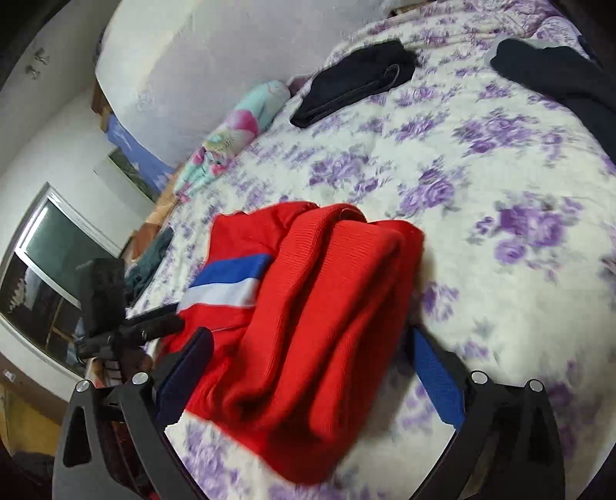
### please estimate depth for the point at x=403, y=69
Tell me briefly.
The depth is 27.2 cm.

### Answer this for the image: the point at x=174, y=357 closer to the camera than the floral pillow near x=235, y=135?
yes

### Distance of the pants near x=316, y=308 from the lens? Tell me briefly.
Looks like 10.0 cm.

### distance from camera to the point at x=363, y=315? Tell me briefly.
9.1 cm or so.

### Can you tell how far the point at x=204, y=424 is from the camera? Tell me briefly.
Roughly 13.8 cm.

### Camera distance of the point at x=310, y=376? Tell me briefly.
8.5 cm from the camera.

